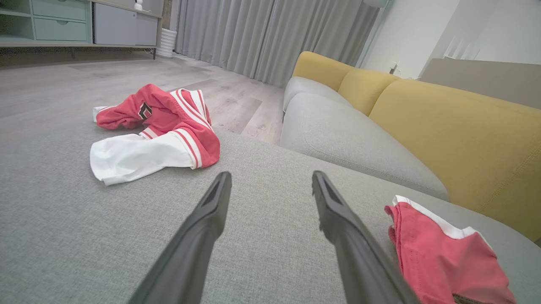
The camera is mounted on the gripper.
- dist the spot at 173,185 to the yellow backrest at 444,126 (m): 1.057
- real distance the spot at 397,137 to the spot at 129,50 (m): 3.138
- depth of the yellow backrest at 444,126 (m): 0.851
- distance from the spot at 365,266 to the spot at 270,161 (m): 0.312
- est. distance the spot at 439,205 to the spot at 288,171 (m): 0.349
